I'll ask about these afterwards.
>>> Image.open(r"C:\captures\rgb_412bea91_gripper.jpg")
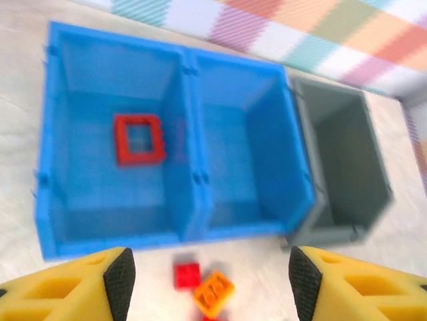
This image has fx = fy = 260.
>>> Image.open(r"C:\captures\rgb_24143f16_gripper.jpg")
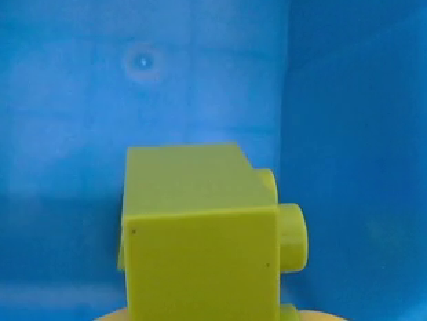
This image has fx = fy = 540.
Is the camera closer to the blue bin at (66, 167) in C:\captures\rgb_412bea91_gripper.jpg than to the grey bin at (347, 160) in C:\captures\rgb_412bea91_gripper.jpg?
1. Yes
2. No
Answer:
1. Yes
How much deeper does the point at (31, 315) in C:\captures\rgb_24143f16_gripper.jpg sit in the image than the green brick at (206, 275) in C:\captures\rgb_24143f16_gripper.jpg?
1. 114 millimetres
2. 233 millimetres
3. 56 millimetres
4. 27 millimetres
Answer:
1. 114 millimetres
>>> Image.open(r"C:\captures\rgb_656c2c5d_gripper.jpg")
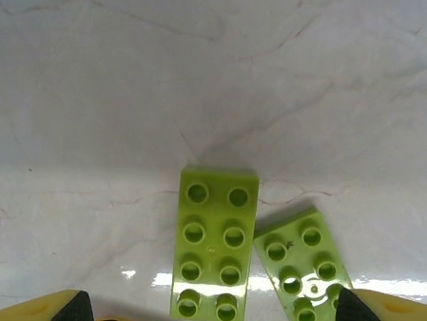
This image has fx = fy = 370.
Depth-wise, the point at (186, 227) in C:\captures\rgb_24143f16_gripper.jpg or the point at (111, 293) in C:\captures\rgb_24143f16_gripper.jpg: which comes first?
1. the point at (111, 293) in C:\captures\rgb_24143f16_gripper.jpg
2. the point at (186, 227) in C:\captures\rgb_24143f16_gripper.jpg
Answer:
2. the point at (186, 227) in C:\captures\rgb_24143f16_gripper.jpg
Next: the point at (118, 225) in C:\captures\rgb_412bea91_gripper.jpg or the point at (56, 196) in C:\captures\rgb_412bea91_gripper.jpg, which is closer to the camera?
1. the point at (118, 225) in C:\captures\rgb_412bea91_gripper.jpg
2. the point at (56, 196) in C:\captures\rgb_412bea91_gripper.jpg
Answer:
2. the point at (56, 196) in C:\captures\rgb_412bea91_gripper.jpg
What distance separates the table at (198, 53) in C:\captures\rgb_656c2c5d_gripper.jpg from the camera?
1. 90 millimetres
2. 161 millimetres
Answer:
2. 161 millimetres
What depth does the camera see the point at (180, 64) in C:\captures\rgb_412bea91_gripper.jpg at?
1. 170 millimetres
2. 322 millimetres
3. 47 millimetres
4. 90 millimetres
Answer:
2. 322 millimetres
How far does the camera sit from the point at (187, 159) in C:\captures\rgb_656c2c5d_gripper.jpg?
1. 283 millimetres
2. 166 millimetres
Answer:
2. 166 millimetres
